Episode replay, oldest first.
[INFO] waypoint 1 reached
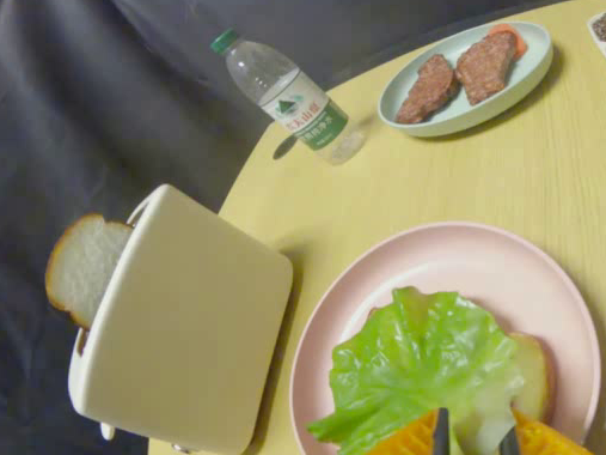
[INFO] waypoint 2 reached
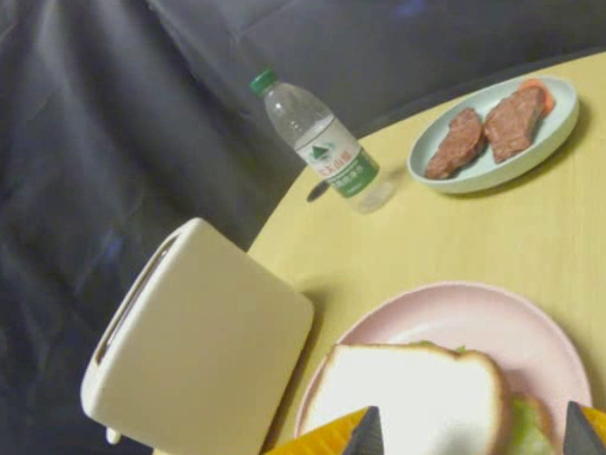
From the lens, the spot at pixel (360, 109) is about 836 mm away.
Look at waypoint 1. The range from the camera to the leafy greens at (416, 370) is 182 mm.
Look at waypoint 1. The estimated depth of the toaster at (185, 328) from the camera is 307 mm.
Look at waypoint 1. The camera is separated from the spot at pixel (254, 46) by 405 mm.
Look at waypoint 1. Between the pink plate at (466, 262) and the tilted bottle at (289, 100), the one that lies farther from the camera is the tilted bottle.
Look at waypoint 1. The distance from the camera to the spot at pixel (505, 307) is 205 mm.
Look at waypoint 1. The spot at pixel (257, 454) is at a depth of 316 mm.
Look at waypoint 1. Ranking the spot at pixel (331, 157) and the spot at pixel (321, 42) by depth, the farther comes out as the spot at pixel (321, 42).
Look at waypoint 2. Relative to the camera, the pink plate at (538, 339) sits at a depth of 185 mm.
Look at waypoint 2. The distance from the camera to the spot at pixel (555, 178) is 299 mm.
